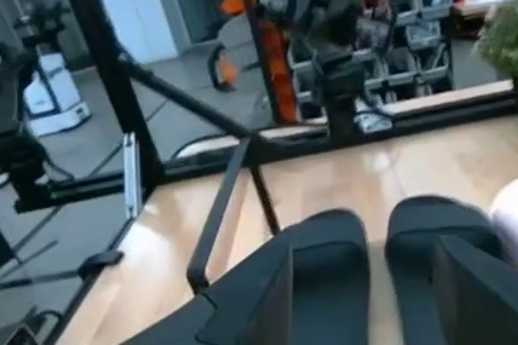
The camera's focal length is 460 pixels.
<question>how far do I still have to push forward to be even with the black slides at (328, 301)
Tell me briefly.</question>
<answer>The black slides at (328, 301): 224 millimeters.</answer>
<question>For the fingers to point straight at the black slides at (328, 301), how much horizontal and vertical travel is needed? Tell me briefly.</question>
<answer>Shift it 1 millimeter left and 175 millimeters down.</answer>
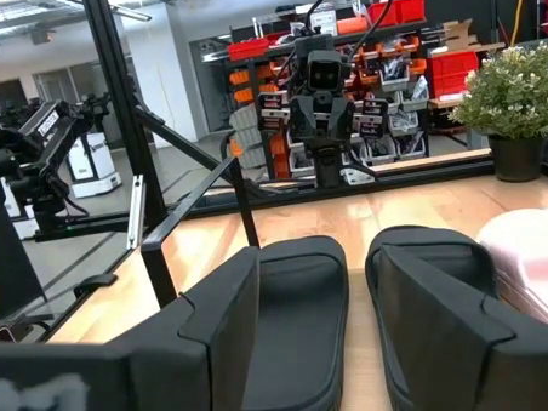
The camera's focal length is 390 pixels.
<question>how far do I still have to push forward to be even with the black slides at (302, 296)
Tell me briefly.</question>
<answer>The black slides at (302, 296): 183 millimeters.</answer>
